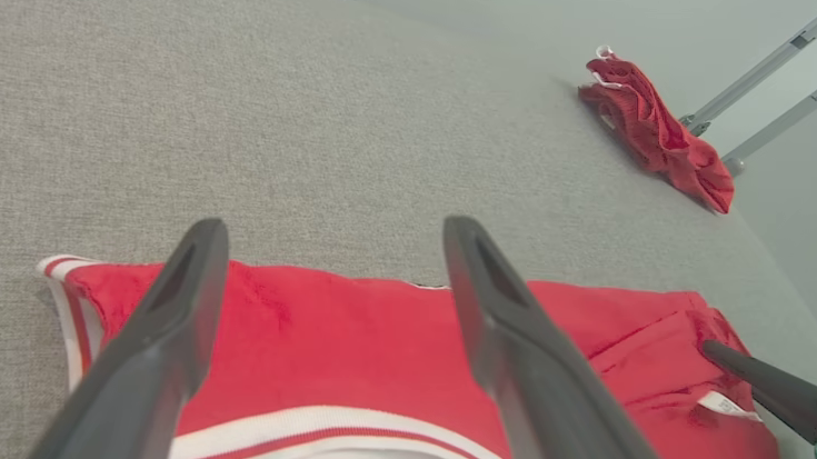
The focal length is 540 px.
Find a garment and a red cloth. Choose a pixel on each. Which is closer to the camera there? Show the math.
Garment: at (349, 338), depth ≈ 22.4 cm
Red cloth: at (656, 132), depth ≈ 49.8 cm
Depths: 22.4 < 49.8
Closer: garment
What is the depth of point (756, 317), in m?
0.46
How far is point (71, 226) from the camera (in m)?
0.21
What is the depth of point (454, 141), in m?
0.38
